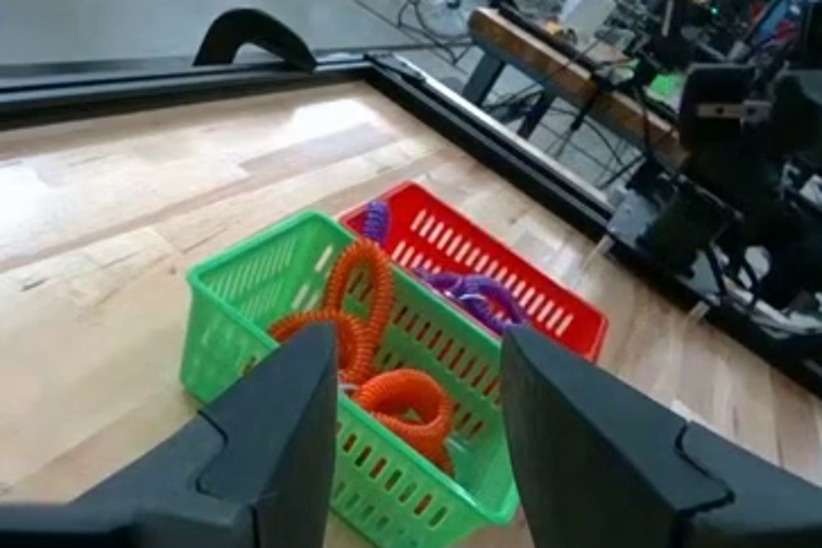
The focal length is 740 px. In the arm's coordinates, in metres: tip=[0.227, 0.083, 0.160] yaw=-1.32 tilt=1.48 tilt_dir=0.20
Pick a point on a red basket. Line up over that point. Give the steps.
Red basket: pixel (435, 238)
Spot straight below the gripper: below the picture
Offset right in the picture ≈ 0.090 m
Offset up in the picture ≈ 0.325 m
Picture right, in the arm's axes = (cos(yaw), sin(yaw)) = (cos(-1.32), sin(-1.32)) = (0.248, -0.969)
Picture up, in the arm's axes = (-sin(yaw), cos(yaw)) = (0.969, 0.248)
Move = offset right × picture right + offset up × picture up = 0.090 × (0.248, -0.969) + 0.325 × (0.969, 0.248) = (0.337, -0.007) m
Target = tip + move = (0.227, 0.083) + (0.337, -0.007) = (0.564, 0.076) m
Length of the move = √(0.337² + (-0.007)²) = 0.337 m
Lined up before the move (within 0.02 m)? 0.337 ≥ 0.02, so no
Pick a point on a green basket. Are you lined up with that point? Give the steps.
Green basket: pixel (415, 510)
Spot straight below the gripper: below the picture
Offset right in the picture ≈ 0.071 m
Offset up in the picture ≈ 0.109 m
Picture right, in the arm's axes = (cos(yaw), sin(yaw)) = (cos(-1.32), sin(-1.32)) = (0.248, -0.969)
Picture up, in the arm's axes = (-sin(yaw), cos(yaw)) = (0.969, 0.248)
Move = offset right × picture right + offset up × picture up = 0.071 × (0.248, -0.969) + 0.109 × (0.969, 0.248) = (0.123, -0.042) m
Target = tip + move = (0.227, 0.083) + (0.123, -0.042) = (0.350, 0.041) m
Length of the move = √(0.123² + (-0.042)²) = 0.130 m
Lined up (within 0.02 m)? 0.130 ≥ 0.02, so no
